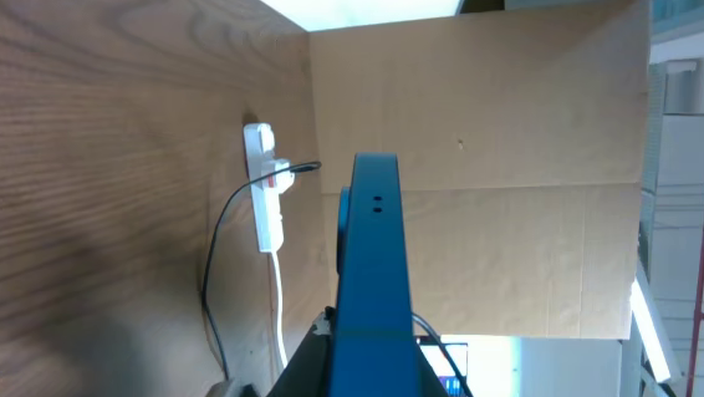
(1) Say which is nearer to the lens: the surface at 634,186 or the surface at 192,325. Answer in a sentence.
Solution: It's the surface at 192,325.
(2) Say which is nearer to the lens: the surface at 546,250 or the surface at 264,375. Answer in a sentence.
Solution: It's the surface at 264,375.
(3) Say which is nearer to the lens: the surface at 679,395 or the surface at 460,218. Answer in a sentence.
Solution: It's the surface at 460,218.
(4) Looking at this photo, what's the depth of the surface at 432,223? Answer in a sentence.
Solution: The surface at 432,223 sits about 103.6 centimeters away.
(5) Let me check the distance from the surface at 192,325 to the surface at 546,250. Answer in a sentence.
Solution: My estimate is 85.2 centimeters.
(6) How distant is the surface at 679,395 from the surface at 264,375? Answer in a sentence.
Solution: It comes to 382.3 centimeters.
